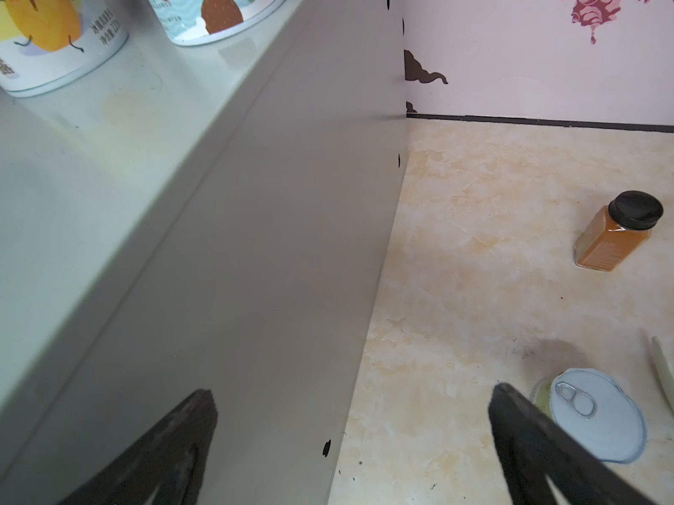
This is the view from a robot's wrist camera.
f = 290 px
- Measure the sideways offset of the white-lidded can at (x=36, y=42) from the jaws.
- 15.6 centimeters to the left
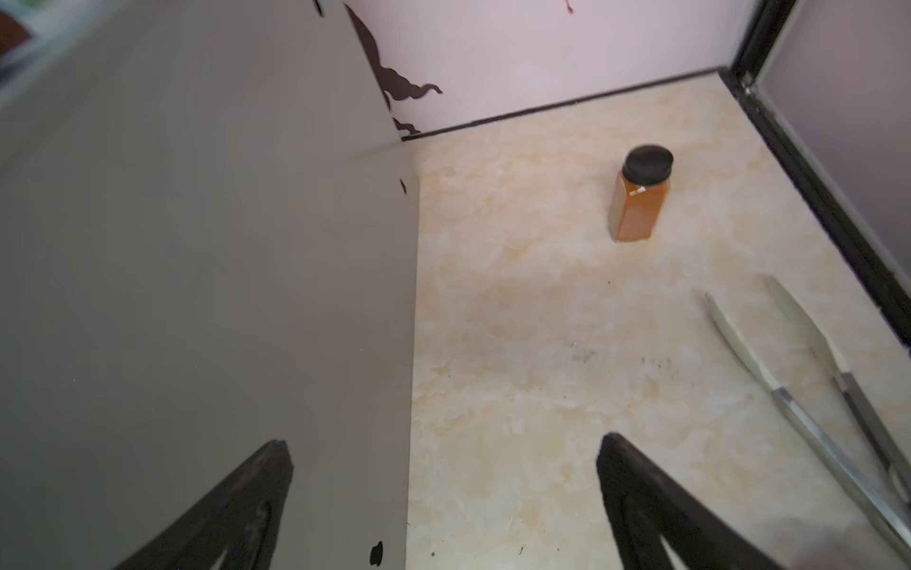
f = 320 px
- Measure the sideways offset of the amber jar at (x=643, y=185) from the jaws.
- 20.6 centimeters to the right
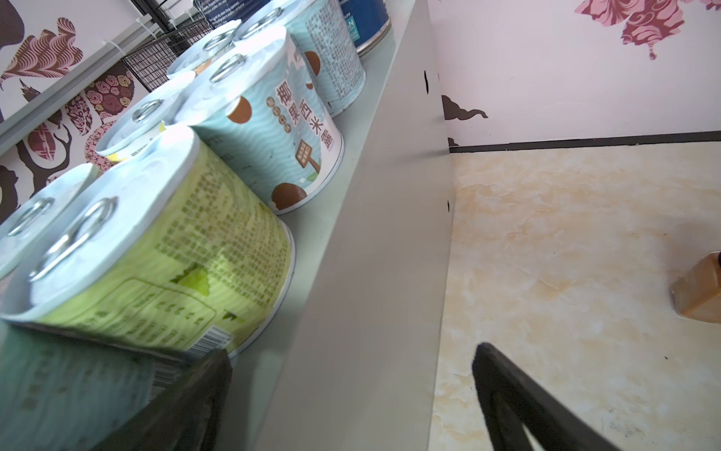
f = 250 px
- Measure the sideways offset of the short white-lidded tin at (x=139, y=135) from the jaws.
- 11.3 centimeters to the left
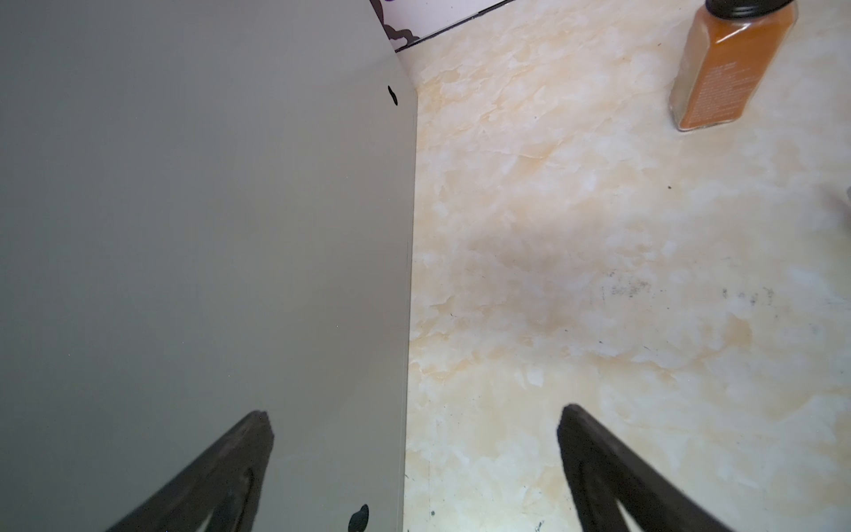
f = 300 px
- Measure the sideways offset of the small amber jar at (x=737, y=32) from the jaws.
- 21.2 centimeters to the right
